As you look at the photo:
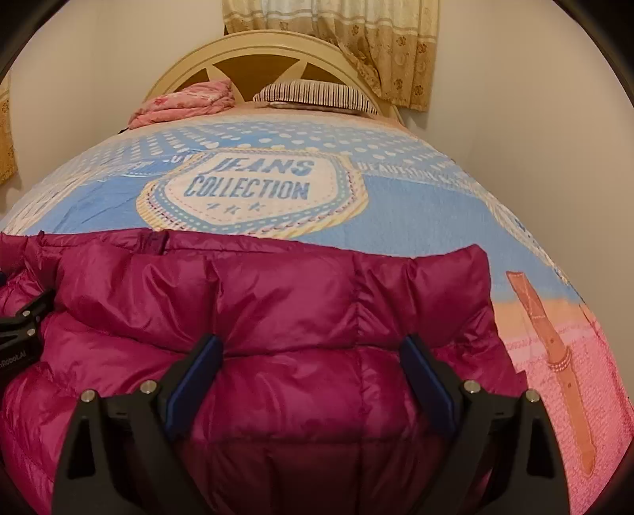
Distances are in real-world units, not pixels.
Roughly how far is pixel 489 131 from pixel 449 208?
1570 mm

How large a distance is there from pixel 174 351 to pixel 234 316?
40 mm

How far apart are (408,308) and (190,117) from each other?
1.23m

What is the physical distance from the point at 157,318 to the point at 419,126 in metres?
1.85

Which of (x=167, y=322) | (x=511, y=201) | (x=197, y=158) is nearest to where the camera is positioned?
(x=167, y=322)

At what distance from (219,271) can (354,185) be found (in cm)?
27.5

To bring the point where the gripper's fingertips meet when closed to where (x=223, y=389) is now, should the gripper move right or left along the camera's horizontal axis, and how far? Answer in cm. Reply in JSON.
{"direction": "left", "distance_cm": 3.8}

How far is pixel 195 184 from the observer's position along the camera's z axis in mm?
306

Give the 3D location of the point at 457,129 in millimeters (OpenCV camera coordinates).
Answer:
(1093, -1042, 1332)

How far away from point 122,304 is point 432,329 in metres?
0.17

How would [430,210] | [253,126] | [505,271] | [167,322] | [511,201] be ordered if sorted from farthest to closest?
[511,201] → [253,126] → [430,210] → [505,271] → [167,322]

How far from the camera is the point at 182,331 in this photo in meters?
0.11

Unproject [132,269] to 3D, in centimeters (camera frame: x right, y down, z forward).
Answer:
(-10.3, -0.1, 11.4)

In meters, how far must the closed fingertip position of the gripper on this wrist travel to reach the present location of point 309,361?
0.03

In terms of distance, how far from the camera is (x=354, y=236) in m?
0.25

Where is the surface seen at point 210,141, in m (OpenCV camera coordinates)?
(-0.241, -0.313, 0.495)

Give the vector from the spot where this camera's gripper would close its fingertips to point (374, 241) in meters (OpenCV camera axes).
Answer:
(0.065, -0.066, 0.113)

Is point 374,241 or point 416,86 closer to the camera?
point 374,241

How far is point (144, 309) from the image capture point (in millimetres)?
105

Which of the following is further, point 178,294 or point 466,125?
point 466,125

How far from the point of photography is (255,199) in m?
0.29

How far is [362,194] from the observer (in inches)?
12.49

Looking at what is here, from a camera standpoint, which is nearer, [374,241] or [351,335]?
[351,335]

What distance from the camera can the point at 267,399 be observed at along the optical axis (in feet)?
0.29

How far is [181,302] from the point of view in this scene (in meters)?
0.11

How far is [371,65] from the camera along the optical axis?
3.556 ft

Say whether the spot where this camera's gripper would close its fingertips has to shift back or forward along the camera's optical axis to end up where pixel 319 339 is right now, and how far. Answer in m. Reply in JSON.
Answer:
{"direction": "back", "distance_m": 0.020}
